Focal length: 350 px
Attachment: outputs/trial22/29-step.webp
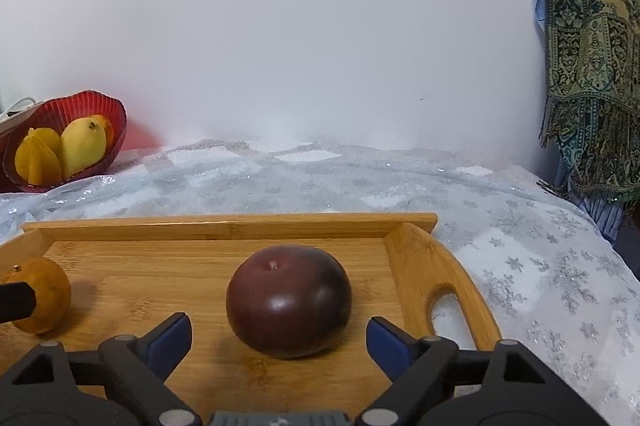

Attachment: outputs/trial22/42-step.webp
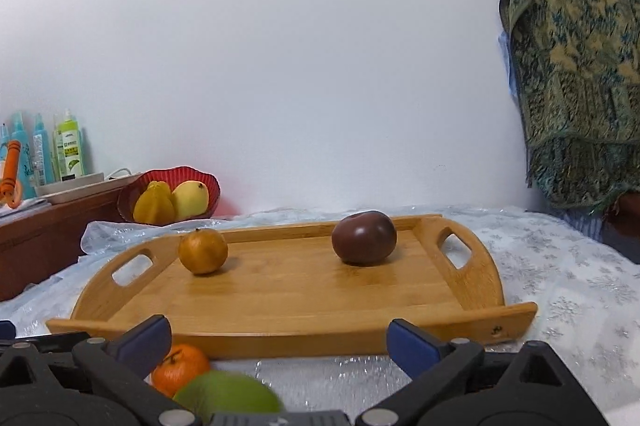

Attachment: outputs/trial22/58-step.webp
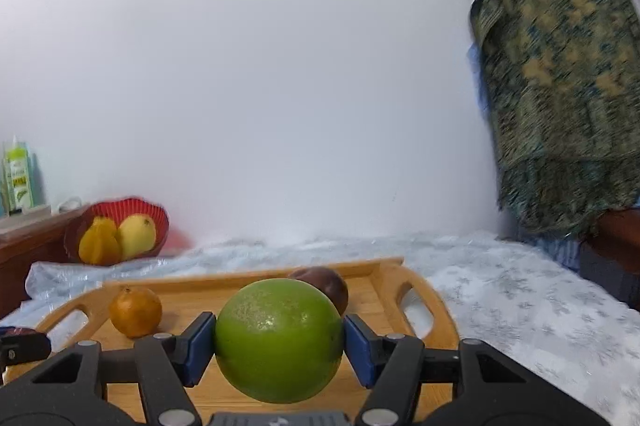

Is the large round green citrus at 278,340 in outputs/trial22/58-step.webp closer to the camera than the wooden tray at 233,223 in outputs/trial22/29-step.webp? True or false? true
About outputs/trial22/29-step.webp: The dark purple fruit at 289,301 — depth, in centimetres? ~15.8 centimetres
